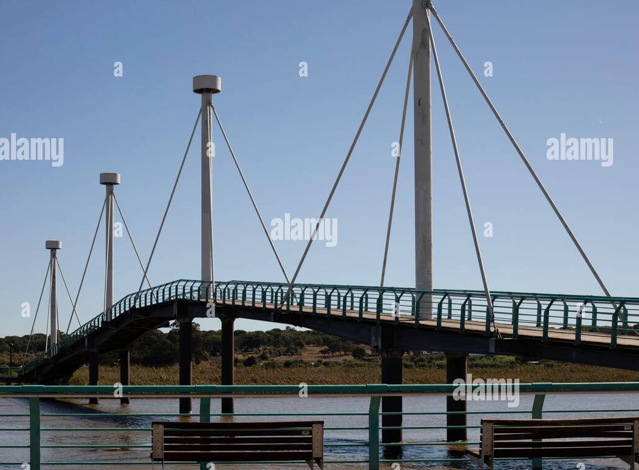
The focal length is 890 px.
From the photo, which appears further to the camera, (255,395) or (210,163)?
(210,163)

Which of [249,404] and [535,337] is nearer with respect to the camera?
[535,337]

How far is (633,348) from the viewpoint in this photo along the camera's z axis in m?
21.4

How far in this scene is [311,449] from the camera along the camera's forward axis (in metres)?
8.07

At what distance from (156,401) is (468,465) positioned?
40.7m

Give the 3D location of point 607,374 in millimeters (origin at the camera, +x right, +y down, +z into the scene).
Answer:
(25454, 12287, 78400)

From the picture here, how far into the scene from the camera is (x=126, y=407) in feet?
193

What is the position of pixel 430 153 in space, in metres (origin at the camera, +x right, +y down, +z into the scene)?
(3.95, -2.89, 31.82)

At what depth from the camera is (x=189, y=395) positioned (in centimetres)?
892

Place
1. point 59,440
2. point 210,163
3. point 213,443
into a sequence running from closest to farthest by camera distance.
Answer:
point 213,443, point 59,440, point 210,163

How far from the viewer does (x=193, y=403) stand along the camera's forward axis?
58146 mm

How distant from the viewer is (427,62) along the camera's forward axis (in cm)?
3216

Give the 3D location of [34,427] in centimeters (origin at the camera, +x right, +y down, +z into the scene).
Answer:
(-289, 195, 889)

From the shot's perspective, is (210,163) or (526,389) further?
(210,163)

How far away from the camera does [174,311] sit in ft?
172

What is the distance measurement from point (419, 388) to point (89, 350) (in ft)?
192

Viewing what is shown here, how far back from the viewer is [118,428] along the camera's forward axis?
916 cm

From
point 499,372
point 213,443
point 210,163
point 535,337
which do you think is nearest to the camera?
point 213,443

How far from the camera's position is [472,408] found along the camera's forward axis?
47945 millimetres

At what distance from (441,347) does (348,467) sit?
683 centimetres

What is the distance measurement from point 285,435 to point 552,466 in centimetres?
2091

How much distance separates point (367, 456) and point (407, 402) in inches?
917

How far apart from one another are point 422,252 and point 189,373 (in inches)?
998
